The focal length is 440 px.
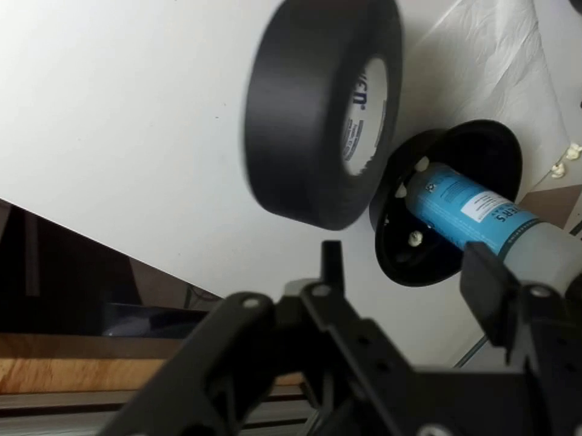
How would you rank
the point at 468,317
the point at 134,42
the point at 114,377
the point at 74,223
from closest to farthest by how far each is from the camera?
the point at 134,42 < the point at 74,223 < the point at 114,377 < the point at 468,317

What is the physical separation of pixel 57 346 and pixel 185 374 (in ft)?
1.116

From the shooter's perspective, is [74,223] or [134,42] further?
[74,223]

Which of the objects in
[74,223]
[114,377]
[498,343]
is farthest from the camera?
[114,377]

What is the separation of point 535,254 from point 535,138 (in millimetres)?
244

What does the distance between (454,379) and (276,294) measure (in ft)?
1.198

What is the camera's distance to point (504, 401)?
8.4cm

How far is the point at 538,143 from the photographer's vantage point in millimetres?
526

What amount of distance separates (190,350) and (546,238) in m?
0.329

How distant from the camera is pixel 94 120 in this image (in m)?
0.297

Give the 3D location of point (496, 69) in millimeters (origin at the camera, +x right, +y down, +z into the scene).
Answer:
(207, -150, 435)

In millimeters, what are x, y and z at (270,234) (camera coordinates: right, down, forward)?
(-19, 15, 408)

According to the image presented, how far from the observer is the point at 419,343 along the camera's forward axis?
630mm

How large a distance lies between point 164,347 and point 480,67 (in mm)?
408

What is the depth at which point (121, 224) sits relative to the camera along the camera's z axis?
1.116 feet

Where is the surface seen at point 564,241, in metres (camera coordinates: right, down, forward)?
(0.215, 0.018, 0.335)

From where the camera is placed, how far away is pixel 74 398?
383mm

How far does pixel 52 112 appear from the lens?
284 mm

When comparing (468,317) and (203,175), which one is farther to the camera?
(468,317)

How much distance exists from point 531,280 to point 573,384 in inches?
11.67

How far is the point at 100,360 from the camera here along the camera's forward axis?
0.388 m

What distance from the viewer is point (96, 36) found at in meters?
0.274

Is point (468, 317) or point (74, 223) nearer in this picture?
point (74, 223)
